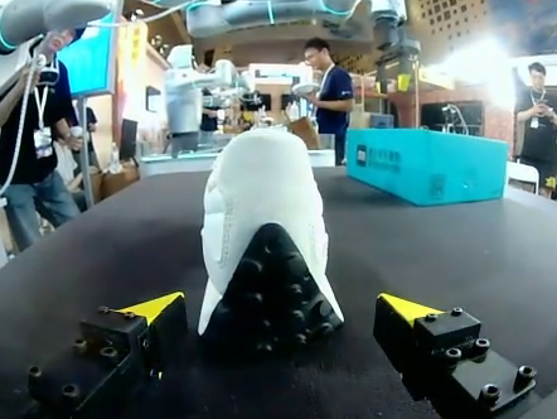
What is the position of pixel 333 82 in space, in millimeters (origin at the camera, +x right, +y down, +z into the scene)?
(390, -901, 1710)

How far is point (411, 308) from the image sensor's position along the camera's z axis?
89 mm

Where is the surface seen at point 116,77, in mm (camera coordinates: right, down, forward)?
(-2886, -2310, 3637)

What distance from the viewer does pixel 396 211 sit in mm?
420

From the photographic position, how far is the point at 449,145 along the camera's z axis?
0.413 meters

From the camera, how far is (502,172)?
46.2 cm

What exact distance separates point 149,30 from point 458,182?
6287 millimetres

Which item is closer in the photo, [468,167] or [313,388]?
[313,388]

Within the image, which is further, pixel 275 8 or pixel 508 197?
pixel 275 8

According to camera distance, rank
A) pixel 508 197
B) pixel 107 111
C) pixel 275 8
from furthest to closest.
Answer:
pixel 107 111, pixel 275 8, pixel 508 197

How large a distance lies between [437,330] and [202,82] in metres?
1.763

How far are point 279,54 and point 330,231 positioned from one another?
719.1 centimetres

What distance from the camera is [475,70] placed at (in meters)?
3.785

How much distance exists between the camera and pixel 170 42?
17.055 feet

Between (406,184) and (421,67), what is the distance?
251.92 inches

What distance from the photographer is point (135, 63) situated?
13.041ft

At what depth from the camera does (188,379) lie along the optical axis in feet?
0.393

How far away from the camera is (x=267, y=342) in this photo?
0.436ft

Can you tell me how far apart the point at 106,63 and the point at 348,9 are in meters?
1.259

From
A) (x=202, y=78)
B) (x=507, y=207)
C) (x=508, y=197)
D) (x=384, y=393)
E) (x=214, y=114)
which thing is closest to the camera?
(x=384, y=393)

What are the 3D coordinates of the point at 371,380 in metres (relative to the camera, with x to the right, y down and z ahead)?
(0.050, 0.094, 0.118)

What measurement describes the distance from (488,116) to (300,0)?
5545 mm

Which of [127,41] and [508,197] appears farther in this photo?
[127,41]
